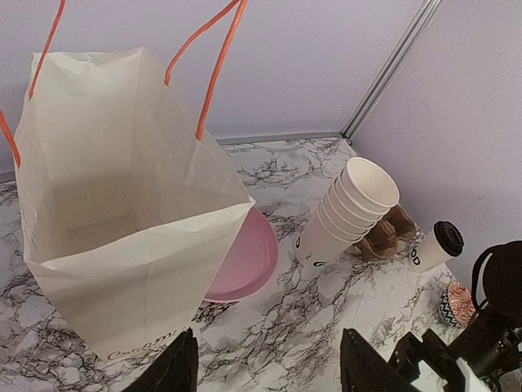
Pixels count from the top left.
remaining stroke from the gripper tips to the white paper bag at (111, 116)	21 cm
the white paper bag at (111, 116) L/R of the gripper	left
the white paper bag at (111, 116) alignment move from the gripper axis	left by 17 cm, up by 6 cm
